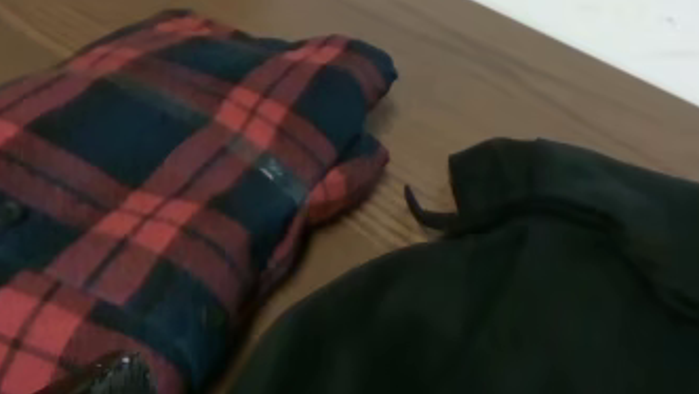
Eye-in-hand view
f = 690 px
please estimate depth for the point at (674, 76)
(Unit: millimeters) Approximately 569 millimeters.
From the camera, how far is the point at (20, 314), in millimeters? Approximately 237 millimeters.
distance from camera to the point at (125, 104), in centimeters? Approximately 30.9 centimeters.
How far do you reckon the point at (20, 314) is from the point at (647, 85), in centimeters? Approximately 51.3 centimeters.
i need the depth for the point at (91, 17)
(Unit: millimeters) Approximately 480 millimeters.
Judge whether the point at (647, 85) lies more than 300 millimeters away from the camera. Yes.
